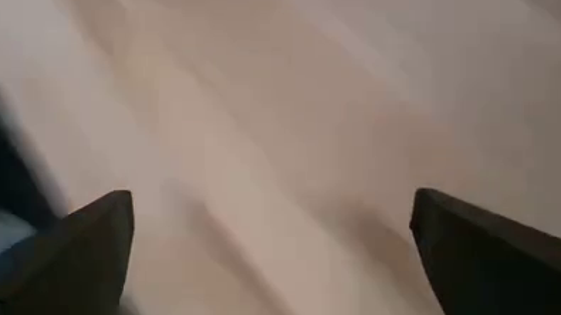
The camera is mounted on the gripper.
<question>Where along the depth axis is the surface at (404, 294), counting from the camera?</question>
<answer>14.5cm</answer>
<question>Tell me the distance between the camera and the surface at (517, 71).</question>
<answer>11.4cm</answer>
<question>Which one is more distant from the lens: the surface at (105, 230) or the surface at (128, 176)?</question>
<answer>the surface at (128, 176)</answer>
